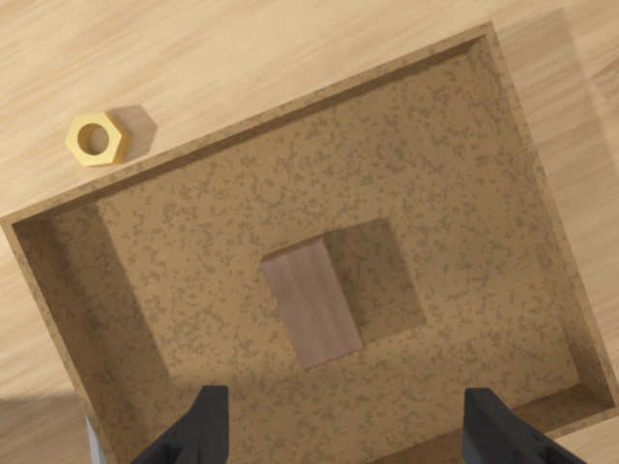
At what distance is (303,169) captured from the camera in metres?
0.240

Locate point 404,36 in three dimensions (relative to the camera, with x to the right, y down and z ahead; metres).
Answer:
(0.051, -0.104, 0.237)

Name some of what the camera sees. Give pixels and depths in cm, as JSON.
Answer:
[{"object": "tray", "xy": [400, 242], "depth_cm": 24.3}, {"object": "block", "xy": [311, 302], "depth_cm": 21.8}, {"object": "nut", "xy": [84, 135], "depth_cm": 23.5}]

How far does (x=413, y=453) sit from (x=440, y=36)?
22.7cm

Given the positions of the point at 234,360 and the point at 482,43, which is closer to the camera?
the point at 482,43

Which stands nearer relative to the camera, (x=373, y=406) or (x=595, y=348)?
(x=595, y=348)

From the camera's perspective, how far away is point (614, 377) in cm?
22.0

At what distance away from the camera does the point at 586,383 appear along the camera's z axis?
0.797 ft

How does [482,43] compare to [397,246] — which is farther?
[397,246]

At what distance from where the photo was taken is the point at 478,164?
23.9 cm

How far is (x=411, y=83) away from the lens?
0.236 m

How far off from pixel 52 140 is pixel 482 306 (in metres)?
0.251

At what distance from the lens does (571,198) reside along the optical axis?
24.4 centimetres

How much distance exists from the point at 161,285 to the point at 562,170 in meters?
0.228

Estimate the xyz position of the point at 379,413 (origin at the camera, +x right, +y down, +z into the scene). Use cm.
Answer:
(3.9, 10.2, 25.1)

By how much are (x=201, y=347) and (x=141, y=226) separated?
0.074 metres

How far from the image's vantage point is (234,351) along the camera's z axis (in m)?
0.248

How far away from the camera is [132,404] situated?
0.821 ft
